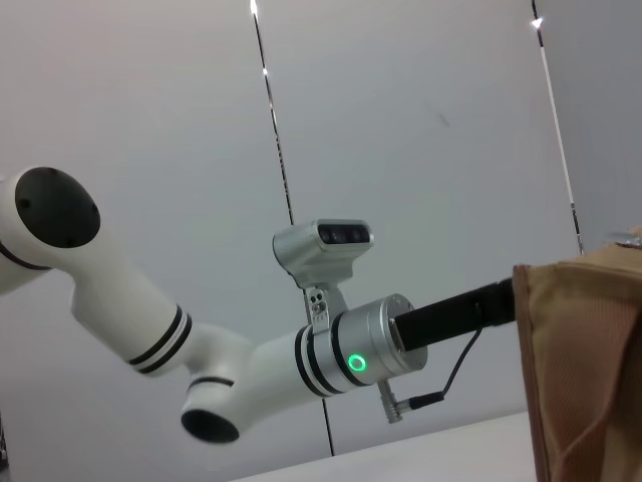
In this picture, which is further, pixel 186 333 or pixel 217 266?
pixel 217 266

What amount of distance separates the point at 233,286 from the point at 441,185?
0.335 meters

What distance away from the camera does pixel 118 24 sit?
0.844m

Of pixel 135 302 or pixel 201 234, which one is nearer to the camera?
pixel 135 302

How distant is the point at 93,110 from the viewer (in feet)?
2.738

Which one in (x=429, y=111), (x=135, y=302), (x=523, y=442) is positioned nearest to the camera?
(x=135, y=302)

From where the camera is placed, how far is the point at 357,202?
873 millimetres

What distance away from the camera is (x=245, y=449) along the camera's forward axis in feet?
2.750

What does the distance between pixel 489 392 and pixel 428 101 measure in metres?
0.432

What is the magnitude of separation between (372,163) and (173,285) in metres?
0.330

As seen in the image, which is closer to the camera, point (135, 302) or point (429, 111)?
point (135, 302)

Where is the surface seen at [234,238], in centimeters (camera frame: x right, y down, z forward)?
(-13.1, -0.6, 85.1)

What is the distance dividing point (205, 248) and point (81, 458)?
31.9cm

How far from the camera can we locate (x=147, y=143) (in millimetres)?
842

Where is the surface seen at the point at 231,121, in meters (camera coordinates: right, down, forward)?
(-0.136, -0.171, 0.857)

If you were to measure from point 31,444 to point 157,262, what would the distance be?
0.285 m

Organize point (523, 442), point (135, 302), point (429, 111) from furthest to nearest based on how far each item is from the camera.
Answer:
point (429, 111) > point (523, 442) > point (135, 302)

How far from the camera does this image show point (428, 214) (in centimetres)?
88.5

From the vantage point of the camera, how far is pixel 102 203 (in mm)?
830

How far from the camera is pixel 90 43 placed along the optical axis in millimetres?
838

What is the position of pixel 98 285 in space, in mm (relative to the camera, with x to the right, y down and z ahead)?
(-175, 33, 468)

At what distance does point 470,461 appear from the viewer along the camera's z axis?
755 mm

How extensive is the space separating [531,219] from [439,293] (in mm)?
176
